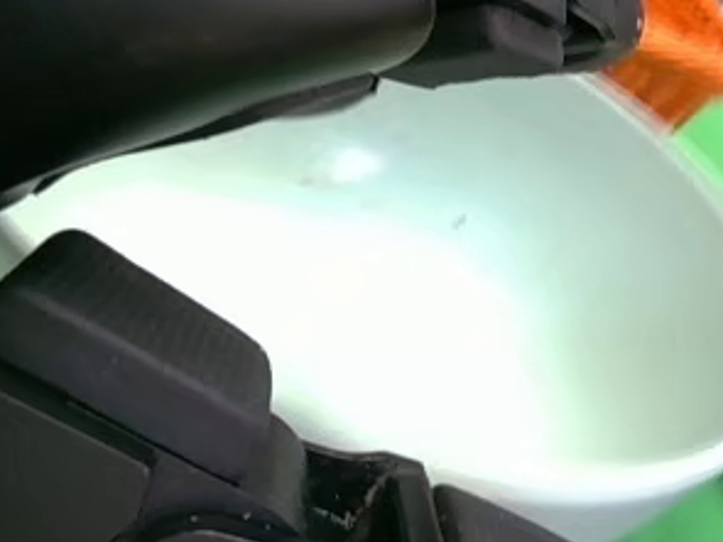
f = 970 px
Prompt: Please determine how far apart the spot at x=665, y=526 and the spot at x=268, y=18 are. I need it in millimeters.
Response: 260 millimeters.

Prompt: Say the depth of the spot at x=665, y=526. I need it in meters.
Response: 0.288 meters.

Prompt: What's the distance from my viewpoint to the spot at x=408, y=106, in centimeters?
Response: 30.4 centimeters.

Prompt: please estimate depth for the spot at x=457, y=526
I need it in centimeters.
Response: 8.9 centimeters.

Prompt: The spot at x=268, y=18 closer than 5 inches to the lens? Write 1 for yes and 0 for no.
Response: 1

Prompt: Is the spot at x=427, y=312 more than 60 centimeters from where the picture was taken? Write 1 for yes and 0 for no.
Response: 0

